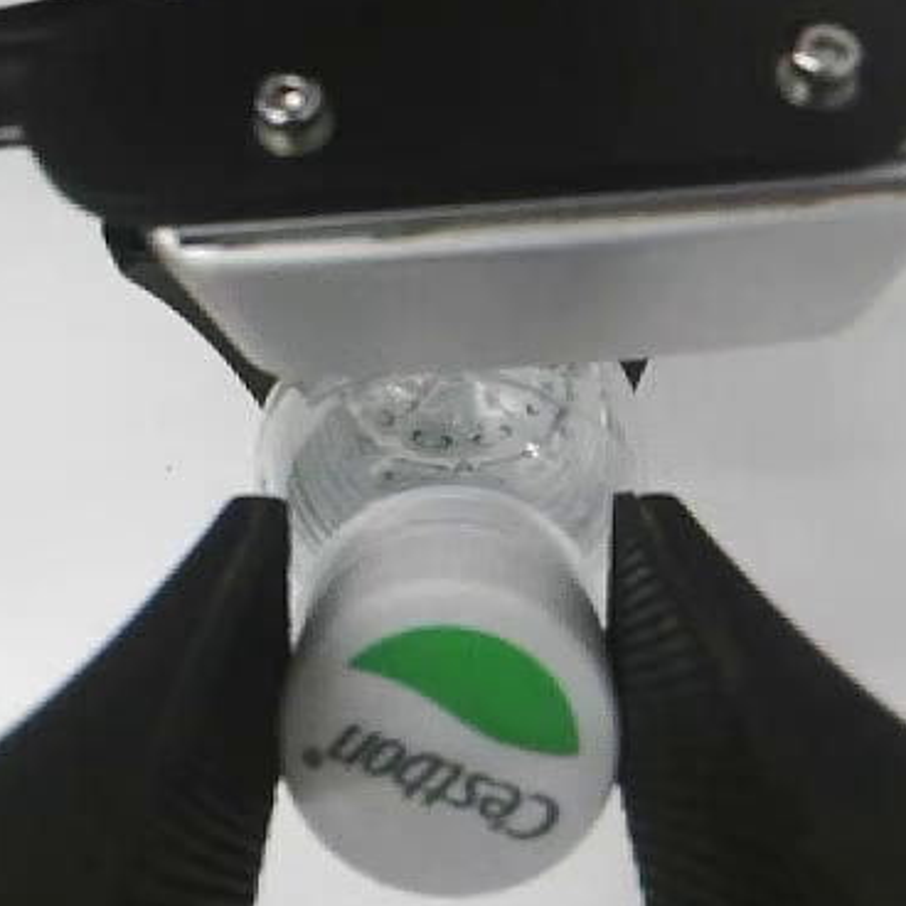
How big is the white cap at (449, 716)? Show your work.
Real size ≈ 3.6 cm
Endpoints: (449, 488), (449, 894)
Size in pixels = 894 − 488 = 406 px
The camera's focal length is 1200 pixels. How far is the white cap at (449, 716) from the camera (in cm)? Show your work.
Distance = focal length × real size / size in pixels = 1200 × 3.6 / 406 = 10.6 cm
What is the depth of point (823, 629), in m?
0.29
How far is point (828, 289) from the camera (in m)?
0.11
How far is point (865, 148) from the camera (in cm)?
10.2
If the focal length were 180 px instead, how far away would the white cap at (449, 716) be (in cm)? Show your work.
Distance = focal length × real size / size in pixels = 180 × 3.6 / 406 = 1.6 cm
